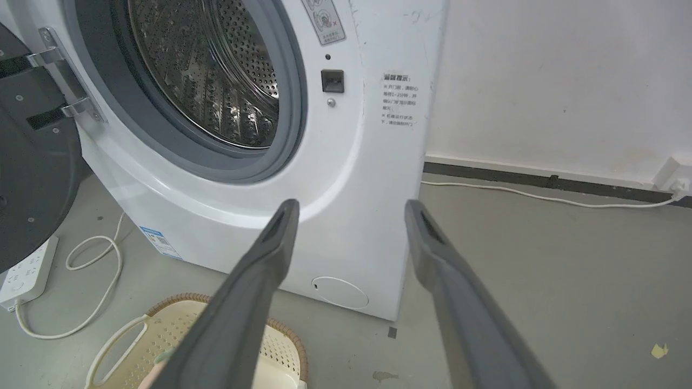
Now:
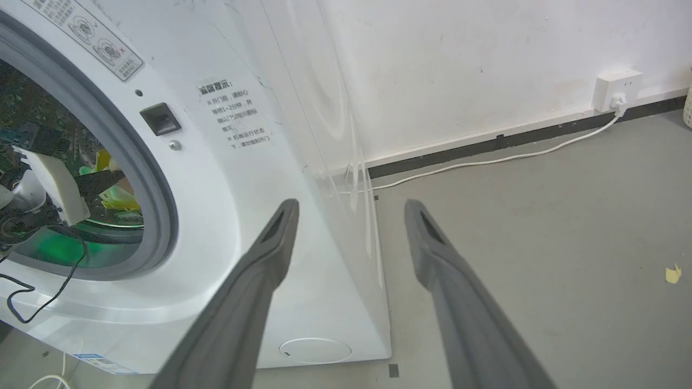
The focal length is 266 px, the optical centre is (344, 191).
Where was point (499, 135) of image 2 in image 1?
[554, 175]
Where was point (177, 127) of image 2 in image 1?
[341, 91]
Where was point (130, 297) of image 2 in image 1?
[216, 198]
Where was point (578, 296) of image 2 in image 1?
[568, 336]
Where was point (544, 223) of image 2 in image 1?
[564, 267]
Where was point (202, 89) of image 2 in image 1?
[386, 76]
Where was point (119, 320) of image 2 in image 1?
[199, 213]
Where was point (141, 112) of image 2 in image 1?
[322, 71]
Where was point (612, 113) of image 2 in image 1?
[669, 194]
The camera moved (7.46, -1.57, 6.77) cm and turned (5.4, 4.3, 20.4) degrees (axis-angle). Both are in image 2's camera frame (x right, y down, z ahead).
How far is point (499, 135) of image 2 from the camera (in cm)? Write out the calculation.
In image 1: (554, 175)
Lens distortion: small
Without the rotation = (554, 175) rotated by (-5.4, -4.3, -20.4) degrees = (508, 136)
Shift in x = 508 - 499 = 9 px, too small to triangulate
Depth by eye: about 74.3 cm
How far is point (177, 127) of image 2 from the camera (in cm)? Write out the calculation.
In image 1: (341, 91)
Lens distortion: small
Without the rotation = (341, 91) rotated by (-5.4, -4.3, -20.4) degrees = (292, 128)
Shift in x = 292 - 177 = 115 px
Pixels from centre = 292 - 344 = -52 px
Depth = (focal length * move right - pixels from centre * move ahead) / shift = (266 * 7.46 - (-52) * 6.77) / 115 = (1984.36 - (-352.04)) / 115 = 2336.4 / 115 = 20.3 cm
